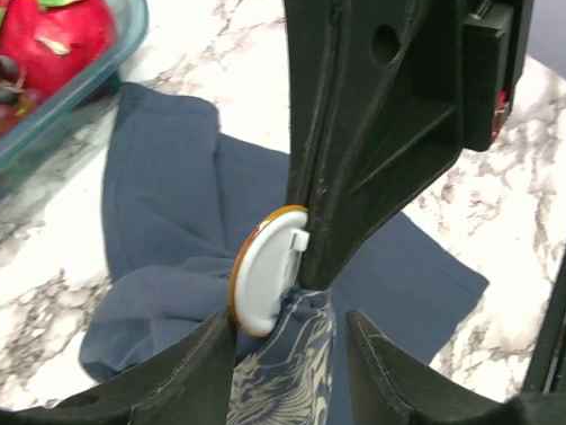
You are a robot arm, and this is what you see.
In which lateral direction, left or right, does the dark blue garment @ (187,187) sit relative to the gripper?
That's left.

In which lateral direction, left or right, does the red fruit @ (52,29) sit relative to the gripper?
That's left.

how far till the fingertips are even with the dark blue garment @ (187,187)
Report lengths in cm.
Close to 23.4 centimetres.

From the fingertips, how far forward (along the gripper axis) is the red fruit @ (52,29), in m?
Roughly 0.276 metres ahead of the tips.

